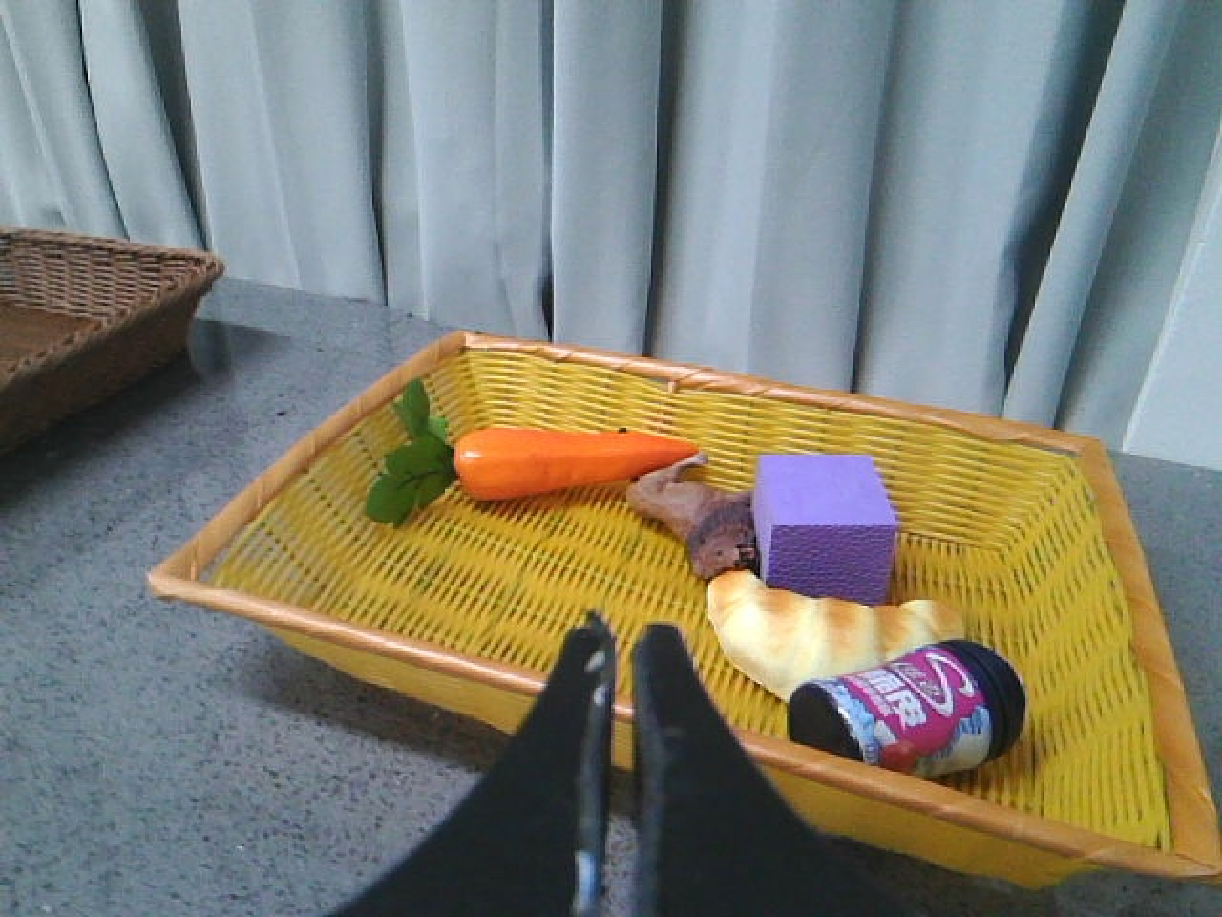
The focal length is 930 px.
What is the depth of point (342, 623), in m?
0.35
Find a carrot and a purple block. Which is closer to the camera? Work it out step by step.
Carrot: pixel (503, 463), depth ≈ 51.5 cm
Purple block: pixel (825, 516), depth ≈ 43.9 cm
Compare the depths: 43.9 < 51.5
Closer: purple block
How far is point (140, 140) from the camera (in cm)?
79.5
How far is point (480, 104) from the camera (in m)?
0.66
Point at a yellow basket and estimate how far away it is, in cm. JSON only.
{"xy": [447, 610], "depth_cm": 45.3}
